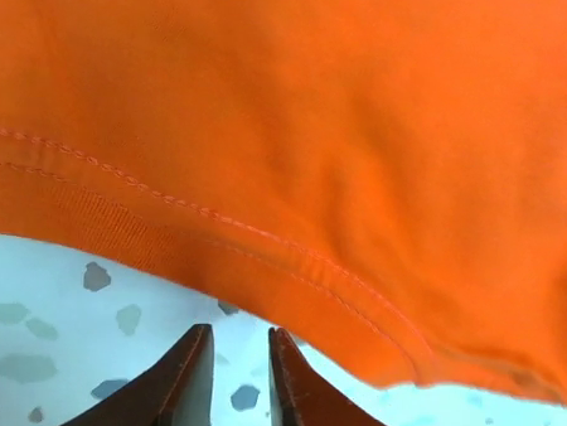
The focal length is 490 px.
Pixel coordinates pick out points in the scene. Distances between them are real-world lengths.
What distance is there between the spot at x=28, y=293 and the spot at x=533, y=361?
I get 20.9 cm.

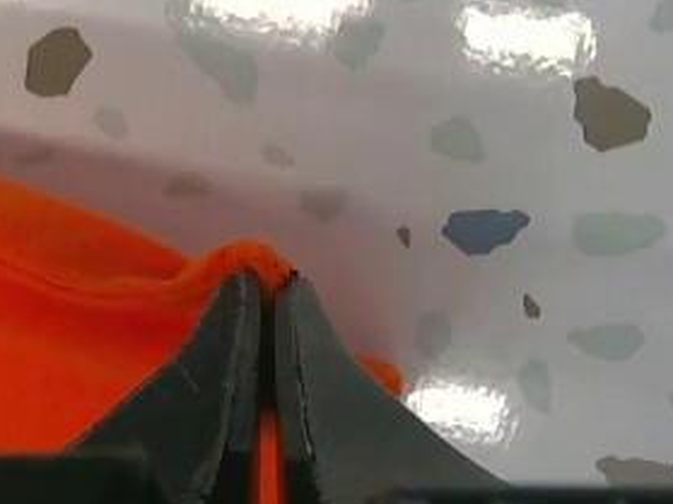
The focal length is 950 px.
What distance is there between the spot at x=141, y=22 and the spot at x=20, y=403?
I get 9.8 cm.

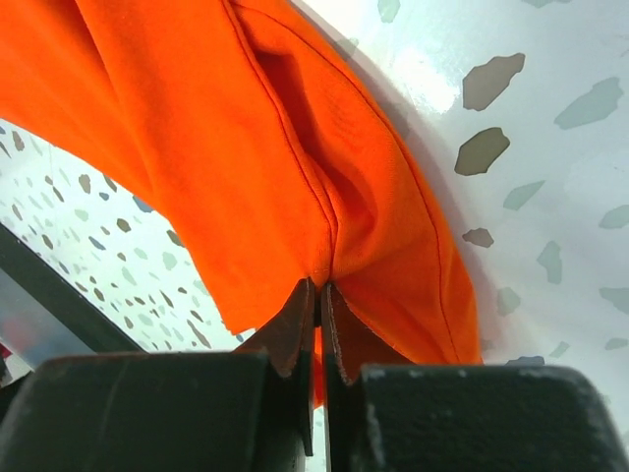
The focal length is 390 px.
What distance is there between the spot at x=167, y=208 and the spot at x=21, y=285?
I get 45.2 cm.

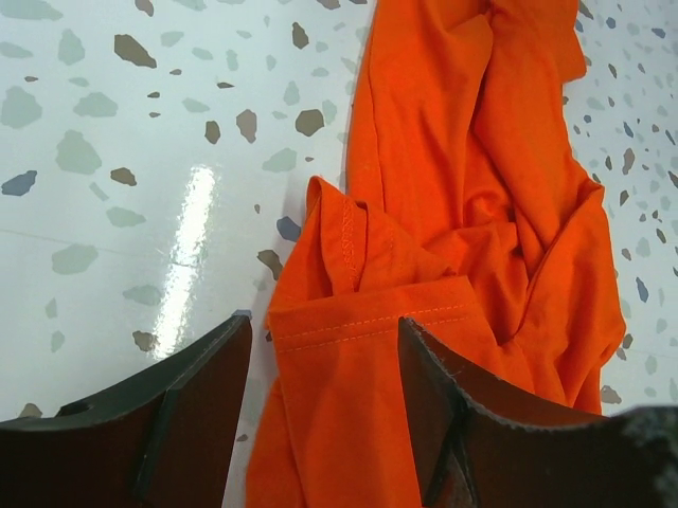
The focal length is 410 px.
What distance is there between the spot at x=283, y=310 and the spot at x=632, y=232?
I get 30.7 cm.

